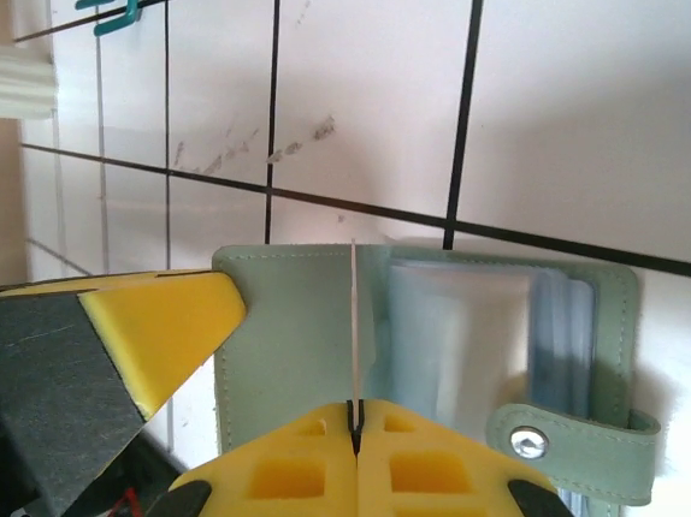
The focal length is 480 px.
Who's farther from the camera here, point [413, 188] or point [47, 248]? point [47, 248]
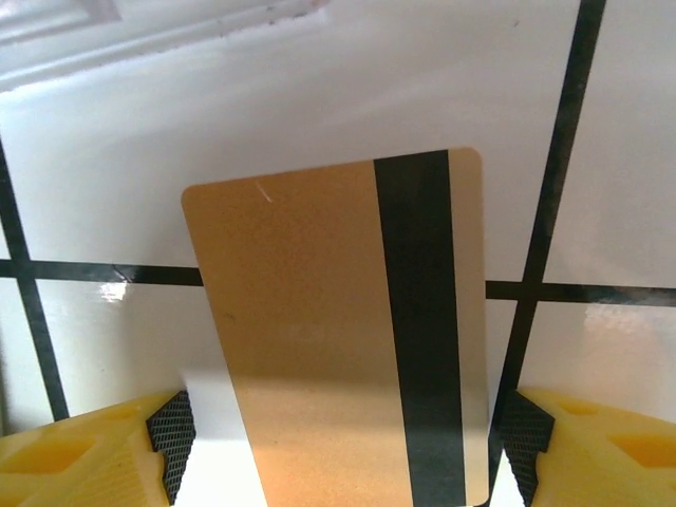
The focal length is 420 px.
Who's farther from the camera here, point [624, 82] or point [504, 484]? point [504, 484]
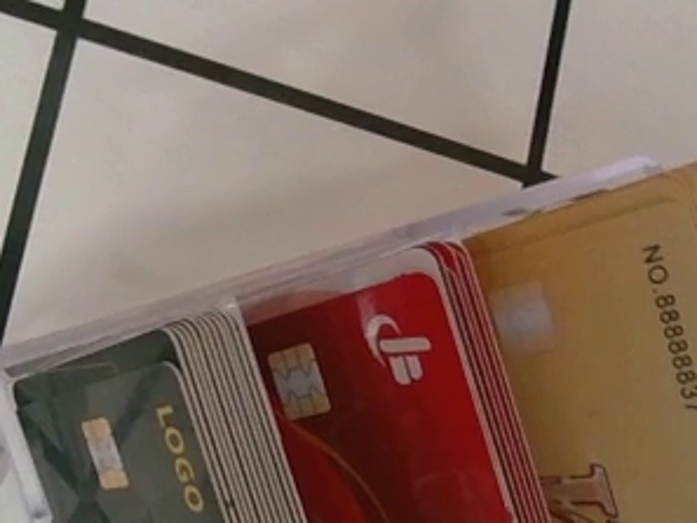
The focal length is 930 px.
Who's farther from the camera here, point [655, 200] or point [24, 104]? point [24, 104]
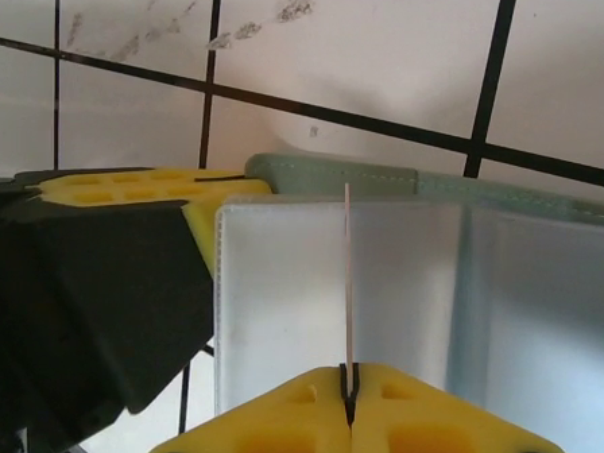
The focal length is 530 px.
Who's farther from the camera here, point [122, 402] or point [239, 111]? point [239, 111]
